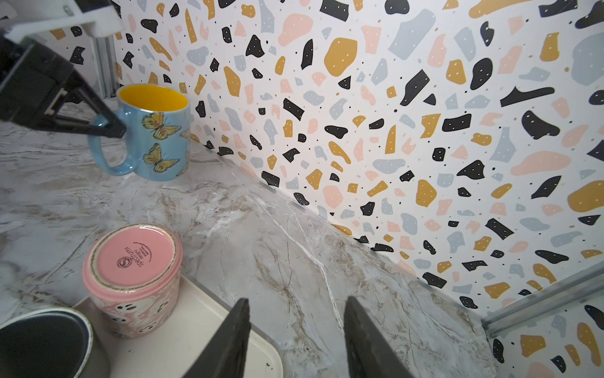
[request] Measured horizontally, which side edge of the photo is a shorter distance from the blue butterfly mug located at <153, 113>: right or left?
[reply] left
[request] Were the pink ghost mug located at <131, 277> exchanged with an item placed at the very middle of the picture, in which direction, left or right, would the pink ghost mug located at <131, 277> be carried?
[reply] right
